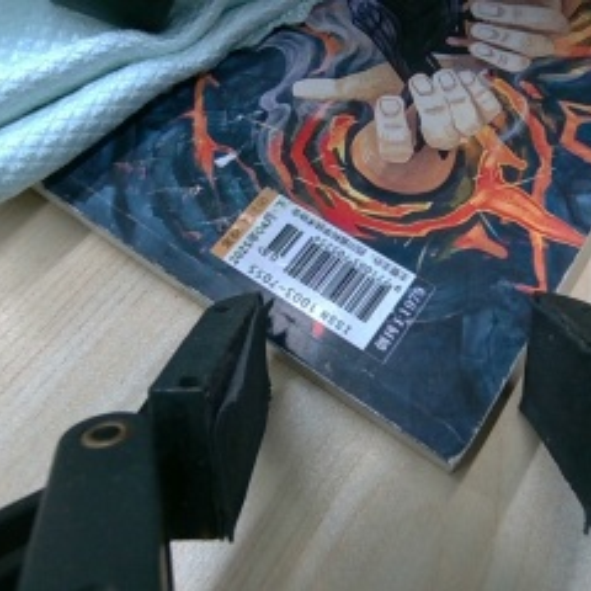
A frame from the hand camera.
> Length of the barcode?
Lengthwise, the barcode comes in at around 3.9cm.
> Estimate the camera's range to the barcode.
The barcode lies at roughly 11.1cm from the camera.
